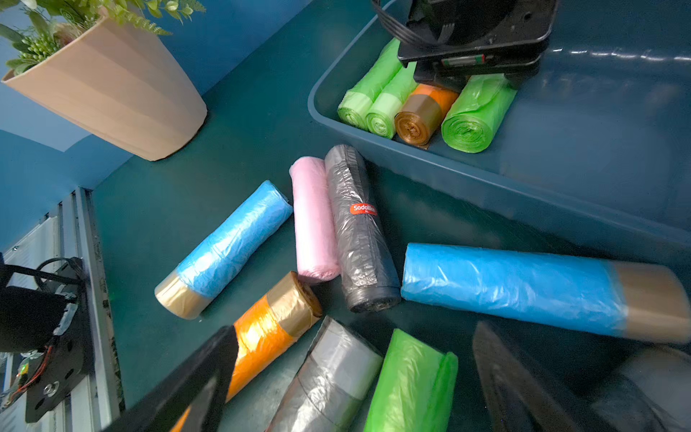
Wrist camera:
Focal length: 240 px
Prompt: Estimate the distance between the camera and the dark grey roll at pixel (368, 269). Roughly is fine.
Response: Approximately 188 mm.

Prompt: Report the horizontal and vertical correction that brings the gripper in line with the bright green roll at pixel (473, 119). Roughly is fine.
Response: Slide 111 mm right and 56 mm up.

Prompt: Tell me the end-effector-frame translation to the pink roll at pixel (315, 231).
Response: It's 34 mm left, 36 mm down and 138 mm forward.

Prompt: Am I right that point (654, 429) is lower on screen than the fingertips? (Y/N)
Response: Y.

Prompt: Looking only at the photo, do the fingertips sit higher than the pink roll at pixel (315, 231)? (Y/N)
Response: N.

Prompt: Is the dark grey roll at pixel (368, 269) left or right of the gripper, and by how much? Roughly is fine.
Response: It comes to 13 mm right.

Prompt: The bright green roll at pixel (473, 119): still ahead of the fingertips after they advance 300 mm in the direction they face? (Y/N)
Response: N

